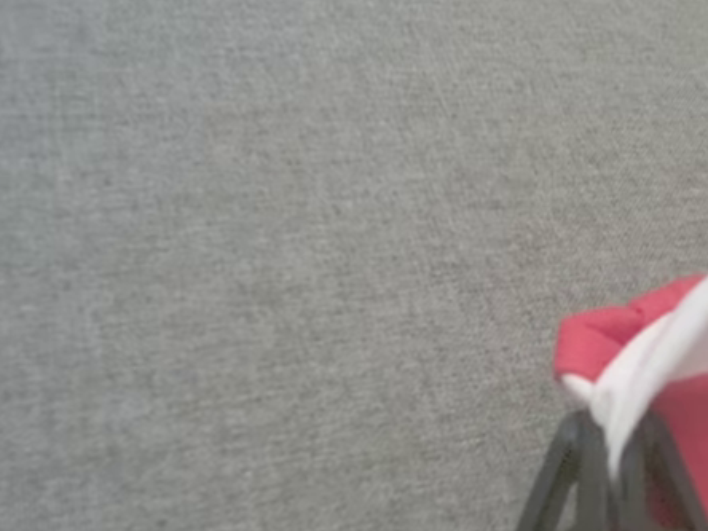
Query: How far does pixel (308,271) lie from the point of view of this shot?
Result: About 148 millimetres
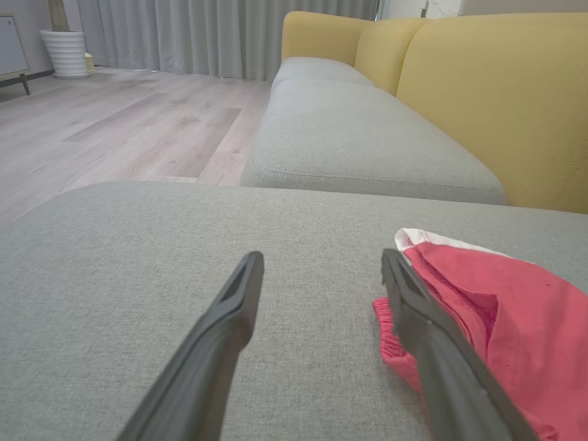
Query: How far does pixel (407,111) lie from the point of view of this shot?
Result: About 1014 millimetres
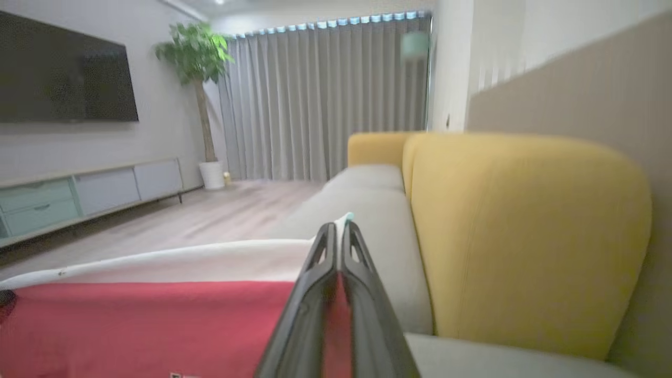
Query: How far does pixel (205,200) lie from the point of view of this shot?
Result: About 2964 millimetres
